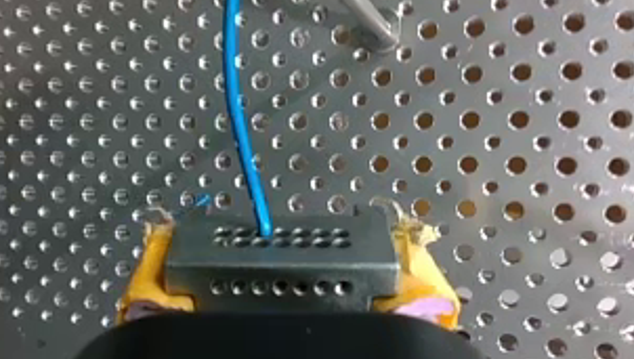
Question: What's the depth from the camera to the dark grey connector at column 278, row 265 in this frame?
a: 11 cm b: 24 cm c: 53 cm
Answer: a

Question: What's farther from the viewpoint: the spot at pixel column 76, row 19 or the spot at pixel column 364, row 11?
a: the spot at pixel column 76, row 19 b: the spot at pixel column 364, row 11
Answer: a

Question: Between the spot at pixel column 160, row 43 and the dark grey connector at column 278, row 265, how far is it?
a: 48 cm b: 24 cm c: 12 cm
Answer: b

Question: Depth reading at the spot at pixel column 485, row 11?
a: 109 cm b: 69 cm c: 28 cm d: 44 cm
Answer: c

